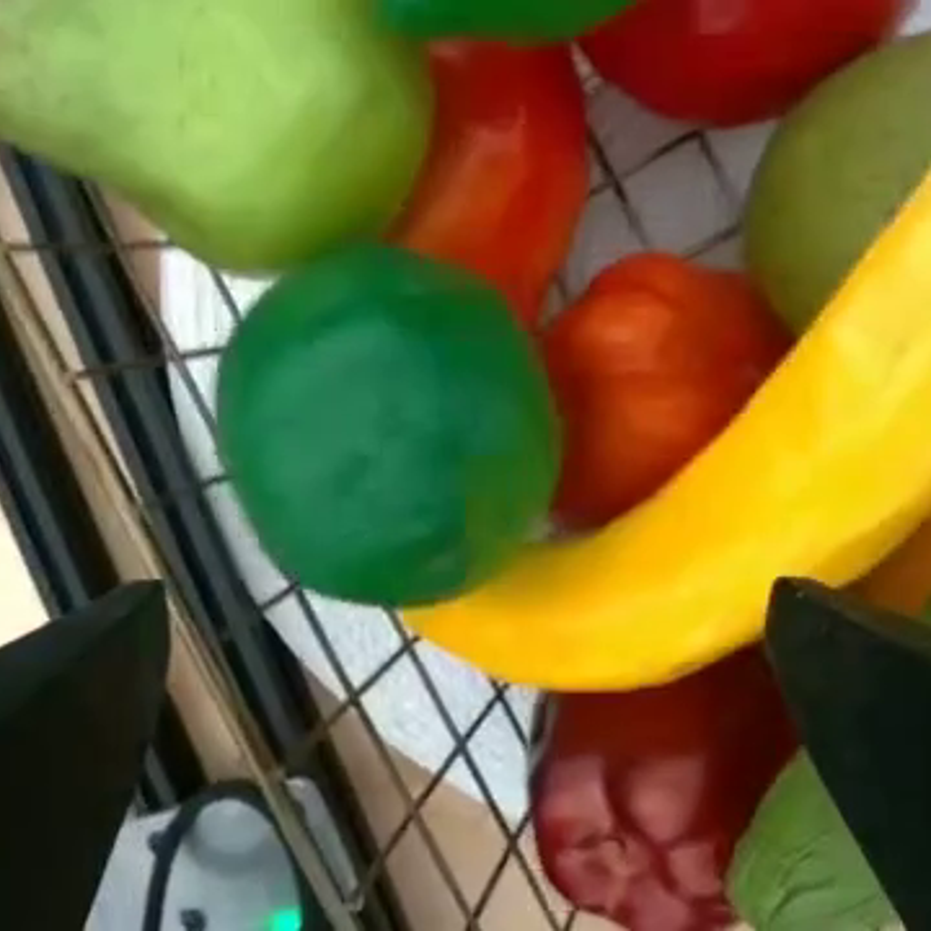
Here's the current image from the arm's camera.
**Which side border of the image, right or left, has more space between it and the pear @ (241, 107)?**
right

**If an object sitting exactly at the photo's centre swapped places with the pear, which way would the pear move, left or right?**
right

